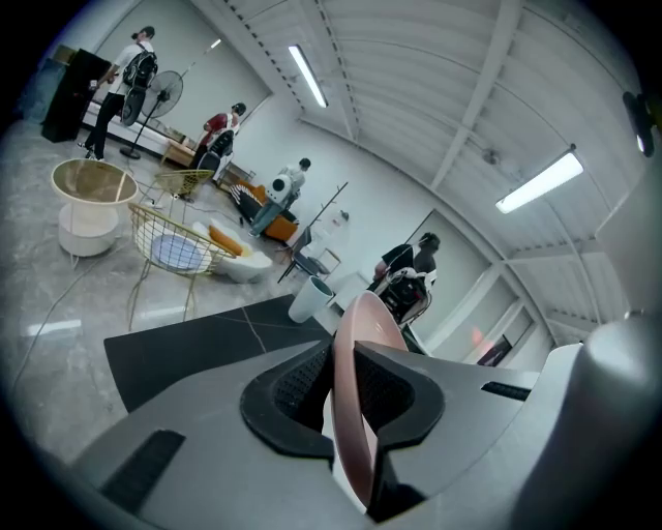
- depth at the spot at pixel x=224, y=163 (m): 2.80
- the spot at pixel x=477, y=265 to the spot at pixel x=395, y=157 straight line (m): 2.59
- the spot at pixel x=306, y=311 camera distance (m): 0.40
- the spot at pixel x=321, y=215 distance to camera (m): 2.95
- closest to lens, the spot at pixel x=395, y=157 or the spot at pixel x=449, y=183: spot at pixel x=449, y=183
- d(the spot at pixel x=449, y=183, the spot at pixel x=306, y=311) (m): 3.05
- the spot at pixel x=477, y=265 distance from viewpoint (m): 2.41
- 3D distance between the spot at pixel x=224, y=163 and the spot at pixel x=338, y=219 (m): 3.02
